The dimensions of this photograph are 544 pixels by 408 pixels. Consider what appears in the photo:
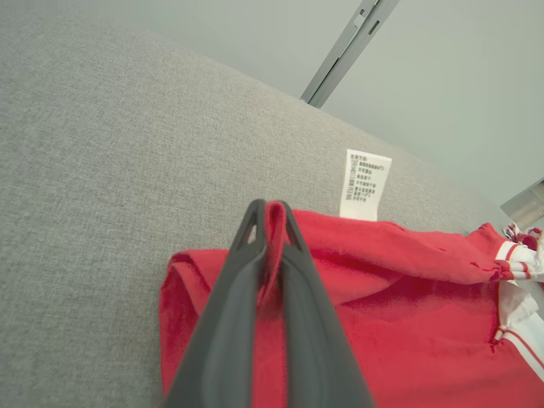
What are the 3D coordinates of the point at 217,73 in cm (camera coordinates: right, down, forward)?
(-6.7, -16.3, 33.6)

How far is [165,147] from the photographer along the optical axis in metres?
0.205

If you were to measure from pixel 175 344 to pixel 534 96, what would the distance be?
121.4cm

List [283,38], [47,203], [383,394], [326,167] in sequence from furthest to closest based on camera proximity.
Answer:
[283,38], [326,167], [383,394], [47,203]

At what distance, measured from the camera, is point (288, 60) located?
28.13 inches

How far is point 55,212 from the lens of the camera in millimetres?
140

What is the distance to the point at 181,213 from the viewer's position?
0.584 feet

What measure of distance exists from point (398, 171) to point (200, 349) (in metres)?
0.414

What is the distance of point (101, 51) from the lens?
246 millimetres

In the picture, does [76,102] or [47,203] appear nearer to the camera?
[47,203]

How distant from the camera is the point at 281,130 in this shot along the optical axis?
0.310 m

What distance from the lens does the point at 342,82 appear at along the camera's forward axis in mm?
777

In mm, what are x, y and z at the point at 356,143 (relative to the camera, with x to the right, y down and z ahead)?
(123, -88, 403)

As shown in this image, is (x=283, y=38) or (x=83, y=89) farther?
(x=283, y=38)

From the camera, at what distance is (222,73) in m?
0.346

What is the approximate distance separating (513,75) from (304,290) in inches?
43.09

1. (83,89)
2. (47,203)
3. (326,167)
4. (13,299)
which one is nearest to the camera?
(13,299)

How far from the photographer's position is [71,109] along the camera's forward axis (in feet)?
0.606

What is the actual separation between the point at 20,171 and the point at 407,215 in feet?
1.163

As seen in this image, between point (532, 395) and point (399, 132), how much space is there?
0.814 m

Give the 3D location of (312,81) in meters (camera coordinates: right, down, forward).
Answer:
(0.114, -0.345, 0.765)

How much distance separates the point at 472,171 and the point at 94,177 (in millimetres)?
1278

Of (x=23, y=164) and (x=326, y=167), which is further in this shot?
(x=326, y=167)
